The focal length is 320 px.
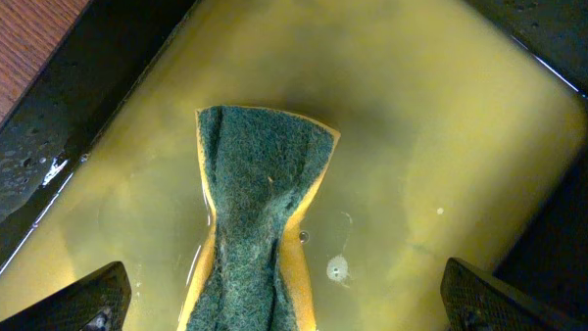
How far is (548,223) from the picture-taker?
0.138 metres

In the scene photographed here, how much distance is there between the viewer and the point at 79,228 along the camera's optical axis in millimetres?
131

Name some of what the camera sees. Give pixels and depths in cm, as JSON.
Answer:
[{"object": "sponge", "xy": [259, 232], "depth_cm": 10.5}]

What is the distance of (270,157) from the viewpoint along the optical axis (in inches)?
4.26

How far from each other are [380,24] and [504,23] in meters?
0.054

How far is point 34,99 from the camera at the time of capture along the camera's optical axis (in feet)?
0.308

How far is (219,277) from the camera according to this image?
10.4 cm

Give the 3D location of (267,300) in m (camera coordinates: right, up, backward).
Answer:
(-0.009, -0.045, -0.105)

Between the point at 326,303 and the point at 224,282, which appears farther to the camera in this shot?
the point at 326,303

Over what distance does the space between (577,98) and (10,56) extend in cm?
24.6

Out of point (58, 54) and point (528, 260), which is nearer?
point (58, 54)

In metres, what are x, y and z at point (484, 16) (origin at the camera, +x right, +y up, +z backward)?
(0.083, 0.065, -0.139)

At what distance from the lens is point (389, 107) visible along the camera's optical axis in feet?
0.454

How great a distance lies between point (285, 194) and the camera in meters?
0.107

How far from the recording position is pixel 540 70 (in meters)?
0.142

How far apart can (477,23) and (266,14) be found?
0.303 feet

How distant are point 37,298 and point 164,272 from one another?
53 mm

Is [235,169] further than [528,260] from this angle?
No
